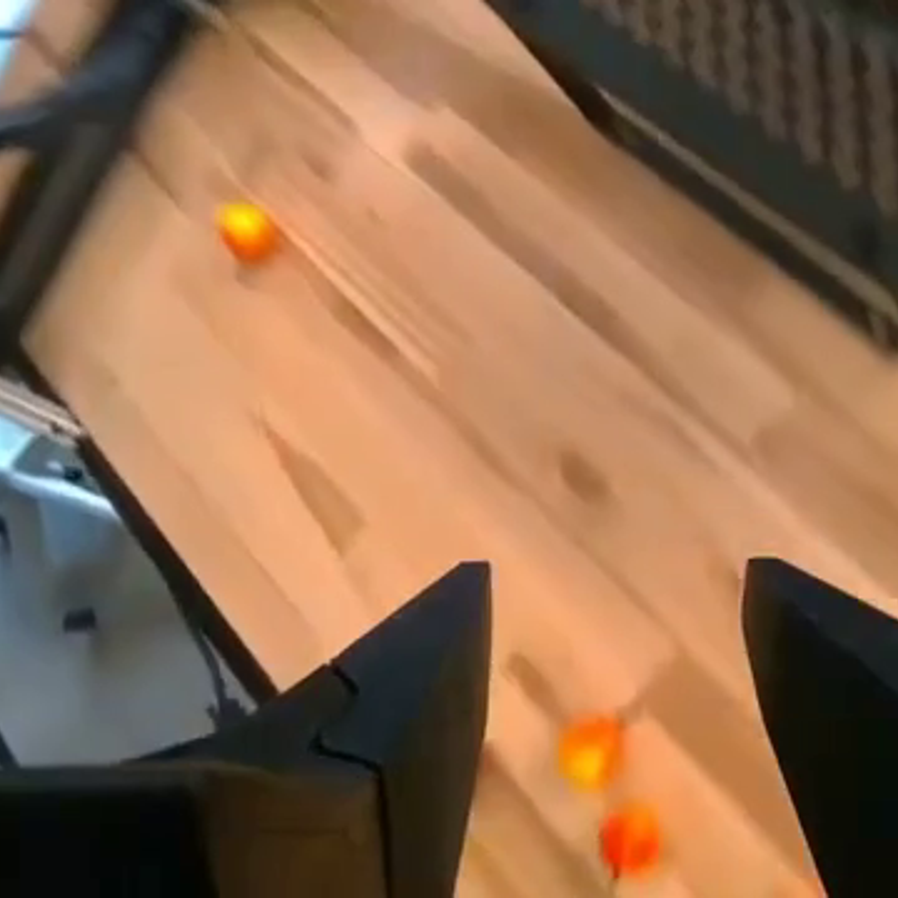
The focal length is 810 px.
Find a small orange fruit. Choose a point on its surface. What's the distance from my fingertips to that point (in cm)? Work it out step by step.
Where the fingertips would meet: at (633, 588), depth ≈ 10.9 cm
Small orange fruit: at (592, 739), depth ≈ 42.0 cm
Ahead = object depth − fingertip depth = 42.0 − 10.9 = 31.1 cm
Right of the fingertips ≈ 0.9 cm
Down from the fingertips ≈ 13.2 cm
Straight-line distance = √(ahead² + right² + down²) = √(31.1² + 0.9² + 13.2²) = 33.8 cm
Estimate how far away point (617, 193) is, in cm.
44.1
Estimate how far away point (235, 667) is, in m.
0.549
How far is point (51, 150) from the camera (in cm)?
62.0
